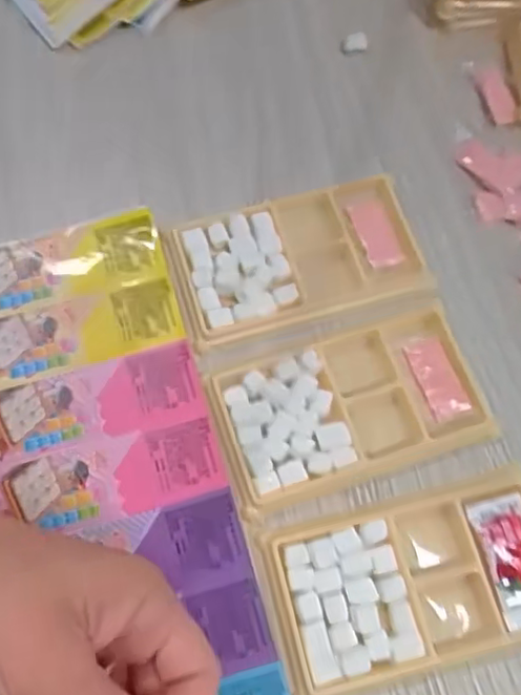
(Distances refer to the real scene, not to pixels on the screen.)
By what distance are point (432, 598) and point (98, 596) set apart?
16.1cm

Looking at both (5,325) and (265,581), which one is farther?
(5,325)

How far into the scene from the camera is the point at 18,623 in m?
0.21

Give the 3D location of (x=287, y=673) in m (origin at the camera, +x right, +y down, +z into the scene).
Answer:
(0.012, 0.145, 0.297)

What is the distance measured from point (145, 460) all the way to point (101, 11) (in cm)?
28.5

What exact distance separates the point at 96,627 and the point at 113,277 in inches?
7.51

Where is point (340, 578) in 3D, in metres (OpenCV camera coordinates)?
(0.037, 0.107, 0.307)

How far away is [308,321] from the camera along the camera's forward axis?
13.96 inches

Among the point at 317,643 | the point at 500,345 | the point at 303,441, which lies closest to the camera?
the point at 317,643

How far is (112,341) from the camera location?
346 millimetres

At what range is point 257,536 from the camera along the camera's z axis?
12.38 inches

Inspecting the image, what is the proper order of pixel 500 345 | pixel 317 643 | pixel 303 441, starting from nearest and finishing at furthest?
1. pixel 317 643
2. pixel 303 441
3. pixel 500 345

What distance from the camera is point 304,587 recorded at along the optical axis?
1.003 feet

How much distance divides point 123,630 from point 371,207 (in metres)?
0.26

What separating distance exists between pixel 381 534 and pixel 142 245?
0.20 meters

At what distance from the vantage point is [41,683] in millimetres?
206

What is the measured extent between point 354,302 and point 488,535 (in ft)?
0.44

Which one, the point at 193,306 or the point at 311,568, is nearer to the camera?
the point at 311,568

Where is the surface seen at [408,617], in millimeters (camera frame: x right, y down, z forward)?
(67, 123, 305)

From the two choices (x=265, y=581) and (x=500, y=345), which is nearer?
(x=265, y=581)

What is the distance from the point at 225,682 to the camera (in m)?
0.30

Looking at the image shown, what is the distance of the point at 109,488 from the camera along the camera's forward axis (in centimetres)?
32.2

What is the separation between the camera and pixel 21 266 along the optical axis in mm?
361
